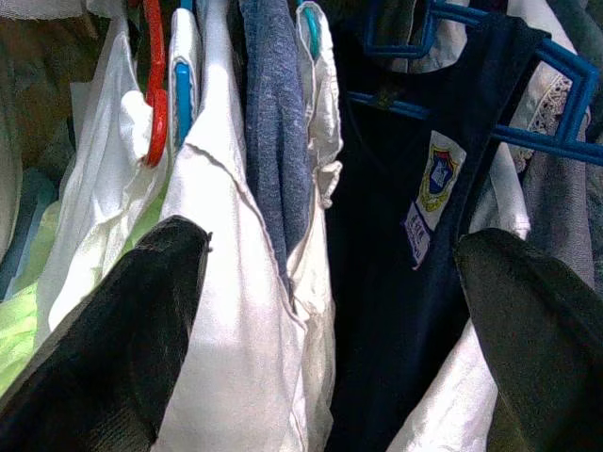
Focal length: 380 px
What's the camera depth reading for the spot at pixel (446, 56), in cm?
29.7
quick q: the spot at pixel (27, 262) under 80cm from the cam? Return a boolean.
true
How far away from the viewer does the spot at pixel (321, 333) sit, in cm?
30.3
distance camera the spot at pixel (563, 172)
Use cm.
24.3
How far does the spot at pixel (569, 153) lie from the point of view of this shot, in cm?
21.1
Compared with the spot at pixel (401, 172), is the spot at pixel (211, 105) closer to the camera? Return a boolean.
true
The spot at pixel (401, 172) is how far from the spot at pixel (569, 153), in cm?
13.2
